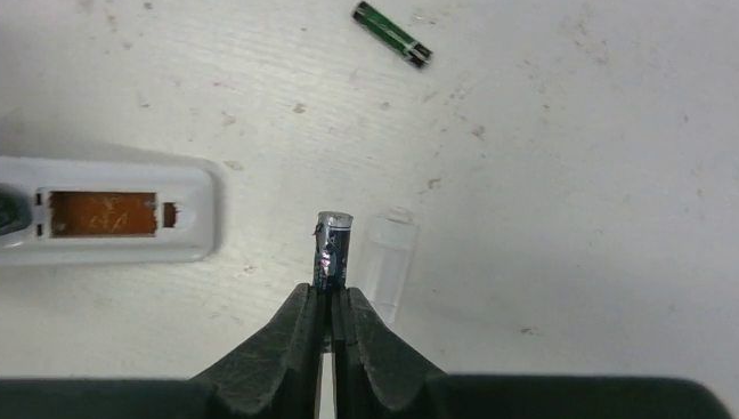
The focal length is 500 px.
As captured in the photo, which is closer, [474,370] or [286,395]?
[286,395]

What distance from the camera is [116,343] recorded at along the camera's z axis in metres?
0.26

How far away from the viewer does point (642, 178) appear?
25.4 cm

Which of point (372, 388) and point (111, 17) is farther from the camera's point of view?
point (111, 17)

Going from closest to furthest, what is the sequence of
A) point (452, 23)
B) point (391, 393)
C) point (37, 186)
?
point (391, 393), point (37, 186), point (452, 23)

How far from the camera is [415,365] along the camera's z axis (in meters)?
0.09

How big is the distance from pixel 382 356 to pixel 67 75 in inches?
9.81

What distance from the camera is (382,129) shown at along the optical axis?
9.96 inches

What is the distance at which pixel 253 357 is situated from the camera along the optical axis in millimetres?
85

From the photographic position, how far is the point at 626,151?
9.96 inches

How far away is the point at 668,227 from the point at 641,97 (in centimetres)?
6.6

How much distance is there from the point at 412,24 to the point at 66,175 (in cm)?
17.7

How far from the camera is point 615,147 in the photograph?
0.829 feet

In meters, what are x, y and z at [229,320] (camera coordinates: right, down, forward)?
(-0.075, 0.060, 0.260)

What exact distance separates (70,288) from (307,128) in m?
0.16

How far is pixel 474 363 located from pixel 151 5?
25.0 centimetres

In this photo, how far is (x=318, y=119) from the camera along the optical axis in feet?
0.83

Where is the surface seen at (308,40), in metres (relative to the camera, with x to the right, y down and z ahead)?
(-0.031, -0.084, 0.250)

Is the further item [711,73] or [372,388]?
[711,73]

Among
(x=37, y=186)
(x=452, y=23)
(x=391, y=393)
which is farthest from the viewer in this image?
(x=452, y=23)

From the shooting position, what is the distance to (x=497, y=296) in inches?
10.16

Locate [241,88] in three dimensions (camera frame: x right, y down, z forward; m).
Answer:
(-0.066, -0.062, 0.252)

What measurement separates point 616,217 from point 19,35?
12.66 inches
